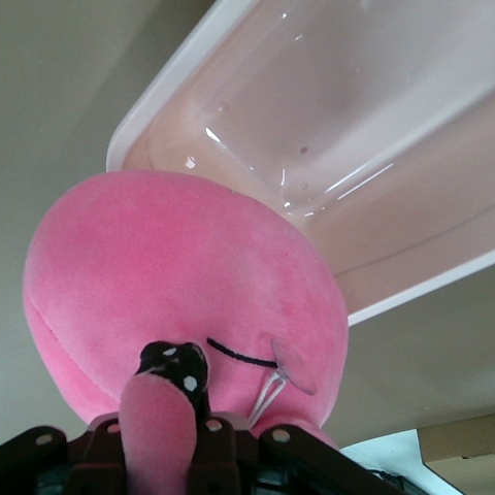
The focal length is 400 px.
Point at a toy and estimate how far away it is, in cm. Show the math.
Location: (144, 257)
Opposite edges: (47, 365), (329, 270)
Apparent span = sqrt((329 - 47)^2 + (365 - 270)^2) = 298 px
Real span: about 13.2 cm
Depth = focal length * real span / apparent span = 400 * 13.2 / 298 = 17.7 cm
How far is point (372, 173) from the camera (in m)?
0.383
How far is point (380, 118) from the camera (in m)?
0.352
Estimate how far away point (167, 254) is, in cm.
16.6
